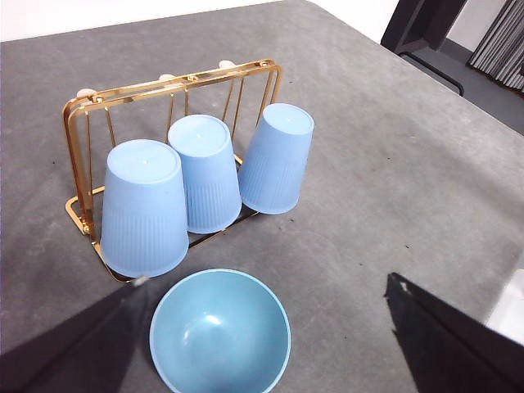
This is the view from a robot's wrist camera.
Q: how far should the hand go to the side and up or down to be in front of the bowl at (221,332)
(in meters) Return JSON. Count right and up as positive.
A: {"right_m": -0.047, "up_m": -0.181}
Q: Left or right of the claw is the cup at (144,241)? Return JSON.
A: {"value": "left"}
